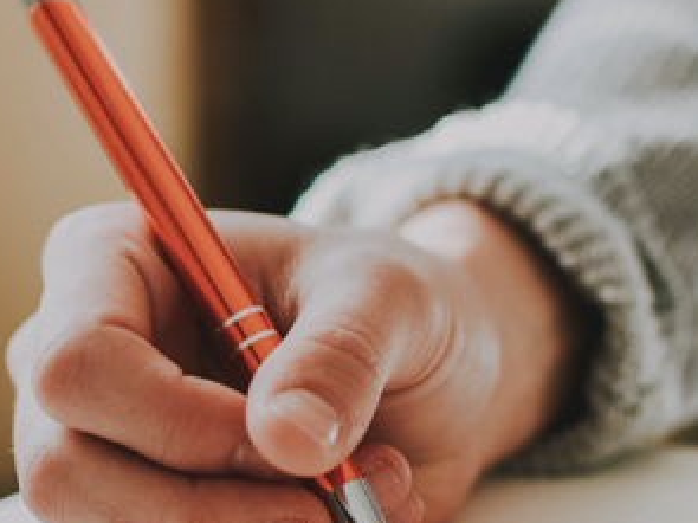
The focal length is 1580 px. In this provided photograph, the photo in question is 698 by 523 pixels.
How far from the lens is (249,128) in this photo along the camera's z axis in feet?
5.87

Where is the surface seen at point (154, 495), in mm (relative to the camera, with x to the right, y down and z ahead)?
(-46, 56, 374)

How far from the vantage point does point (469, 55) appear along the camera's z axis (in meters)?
1.66

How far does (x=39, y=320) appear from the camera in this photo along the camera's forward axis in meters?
0.41

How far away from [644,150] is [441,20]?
125cm

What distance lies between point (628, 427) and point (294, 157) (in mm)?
1259

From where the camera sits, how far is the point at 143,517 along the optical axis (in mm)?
373

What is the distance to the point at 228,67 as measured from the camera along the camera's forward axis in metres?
1.71

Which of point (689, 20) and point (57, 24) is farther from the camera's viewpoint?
point (689, 20)

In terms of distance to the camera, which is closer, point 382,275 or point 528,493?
point 382,275

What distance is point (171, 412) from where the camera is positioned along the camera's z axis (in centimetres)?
38

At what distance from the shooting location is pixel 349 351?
0.38 meters

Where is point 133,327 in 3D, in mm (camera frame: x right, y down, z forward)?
(-54, 17, 395)

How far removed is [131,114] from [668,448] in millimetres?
238

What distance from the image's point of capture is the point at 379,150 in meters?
0.60

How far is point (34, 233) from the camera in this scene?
1.61m

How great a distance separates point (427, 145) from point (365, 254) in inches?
6.1

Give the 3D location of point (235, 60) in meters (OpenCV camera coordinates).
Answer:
(-0.12, -0.22, 1.74)

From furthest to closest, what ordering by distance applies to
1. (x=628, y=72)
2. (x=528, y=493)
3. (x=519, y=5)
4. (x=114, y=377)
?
(x=519, y=5) → (x=628, y=72) → (x=528, y=493) → (x=114, y=377)

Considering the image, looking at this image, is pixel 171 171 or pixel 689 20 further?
pixel 689 20

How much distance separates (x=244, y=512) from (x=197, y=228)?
87 millimetres

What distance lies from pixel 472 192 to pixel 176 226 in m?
0.15

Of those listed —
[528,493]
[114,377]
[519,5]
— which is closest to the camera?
[114,377]
